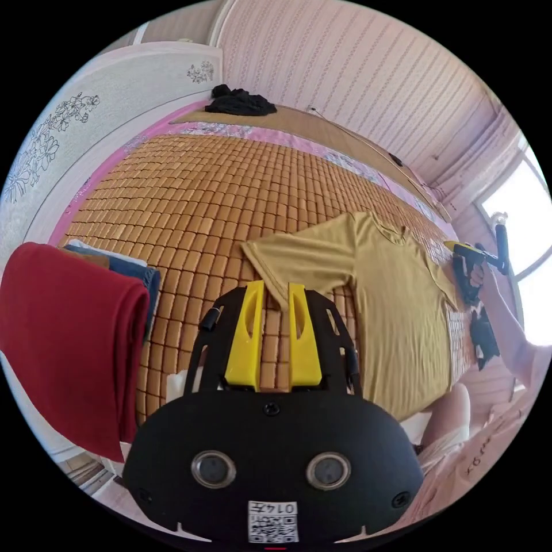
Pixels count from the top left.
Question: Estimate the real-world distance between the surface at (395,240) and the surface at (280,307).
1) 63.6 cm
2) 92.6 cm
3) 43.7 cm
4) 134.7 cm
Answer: 3

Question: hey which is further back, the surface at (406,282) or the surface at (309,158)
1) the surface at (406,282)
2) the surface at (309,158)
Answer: 2

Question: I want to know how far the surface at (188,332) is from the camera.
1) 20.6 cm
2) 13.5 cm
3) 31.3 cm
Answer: 1

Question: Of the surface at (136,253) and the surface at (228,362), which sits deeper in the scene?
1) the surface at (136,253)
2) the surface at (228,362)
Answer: 1

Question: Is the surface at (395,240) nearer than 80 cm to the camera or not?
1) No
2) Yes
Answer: 2

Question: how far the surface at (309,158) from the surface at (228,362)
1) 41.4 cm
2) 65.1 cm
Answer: 2

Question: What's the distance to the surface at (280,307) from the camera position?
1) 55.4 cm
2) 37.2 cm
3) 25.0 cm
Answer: 3

